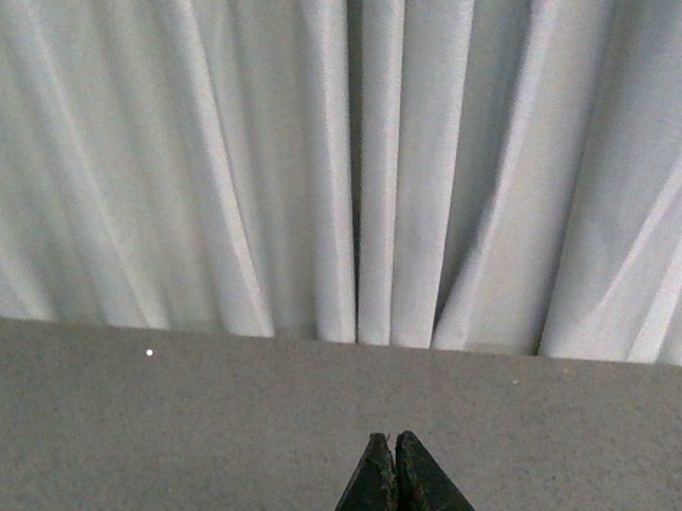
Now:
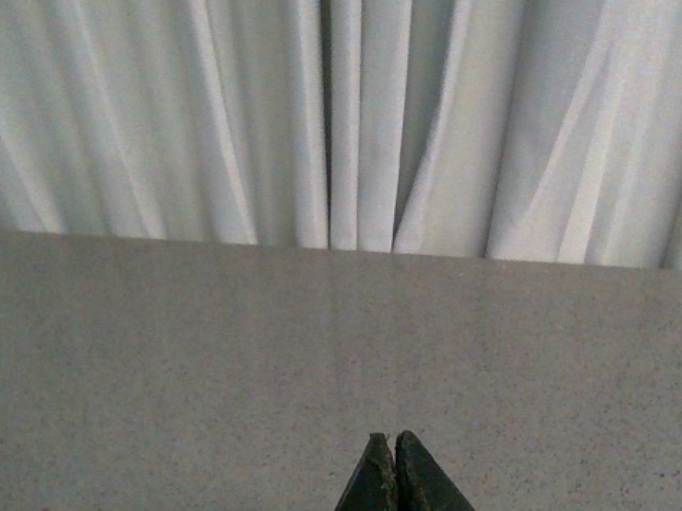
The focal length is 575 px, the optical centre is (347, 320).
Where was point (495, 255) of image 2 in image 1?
[553, 353]
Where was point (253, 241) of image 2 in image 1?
[269, 333]
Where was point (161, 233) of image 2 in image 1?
[162, 324]
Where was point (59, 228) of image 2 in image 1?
[47, 315]
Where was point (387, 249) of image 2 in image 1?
[426, 345]
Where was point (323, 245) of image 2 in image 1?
[349, 339]
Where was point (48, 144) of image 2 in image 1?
[31, 228]
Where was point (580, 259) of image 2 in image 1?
[654, 359]
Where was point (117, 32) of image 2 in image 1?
[106, 108]
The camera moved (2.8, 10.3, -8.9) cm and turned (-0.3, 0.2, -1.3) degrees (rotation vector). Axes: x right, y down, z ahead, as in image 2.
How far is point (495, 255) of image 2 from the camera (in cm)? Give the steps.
Same point in image 1: (553, 353)
Lens distortion: small
Corrected for the turn = (553, 353) rotated by (0.3, -0.2, 1.3) degrees = (550, 355)
Parallax in y = 355 - 255 = 100 px
Pixels from centre = 355 - 320 = 35 px
Depth = (focal length * move down - pixels from centre * move ahead) / parallax = (575 * 10.3 - 35 * (-8.9)) / 100 = (5922.5 - (-311.5)) / 100 = 6234 / 100 = 62.3 cm
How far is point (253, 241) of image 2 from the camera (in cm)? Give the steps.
Same point in image 1: (269, 333)
Lens distortion: small
Corrected for the turn = (269, 333) rotated by (0.3, -0.2, 1.3) degrees = (267, 328)
Parallax in y = 328 - 241 = 87 px
Pixels from centre = 328 - 320 = 8 px
Depth = (focal length * move down - pixels from centre * move ahead) / parallax = (575 * 10.3 - 8 * (-8.9)) / 87 = (5922.5 - (-71.2)) / 87 = 5993.7 / 87 = 68.9 cm
